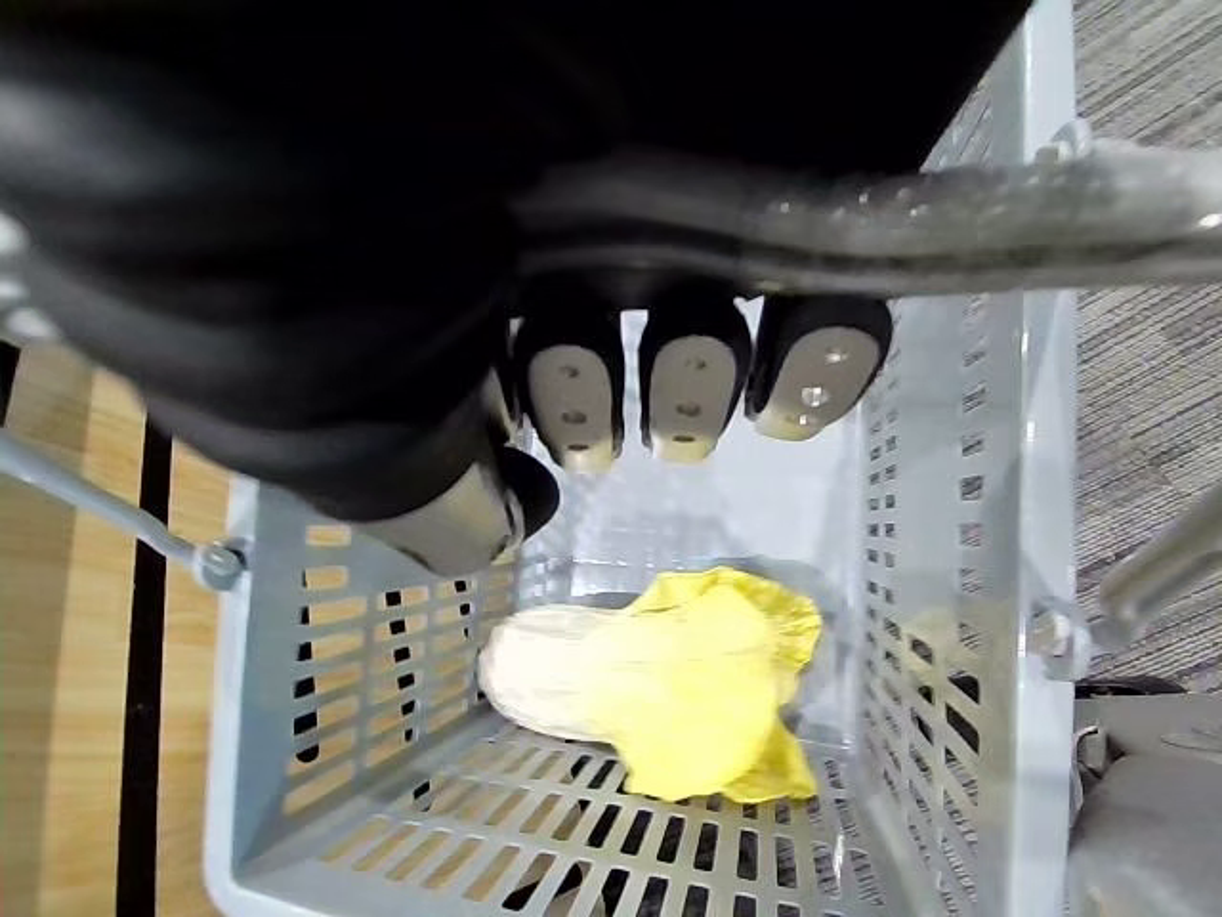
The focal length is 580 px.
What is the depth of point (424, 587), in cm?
28.6
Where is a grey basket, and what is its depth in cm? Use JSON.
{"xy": [371, 791], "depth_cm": 25.6}
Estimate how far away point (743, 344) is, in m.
0.08
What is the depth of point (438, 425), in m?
0.07
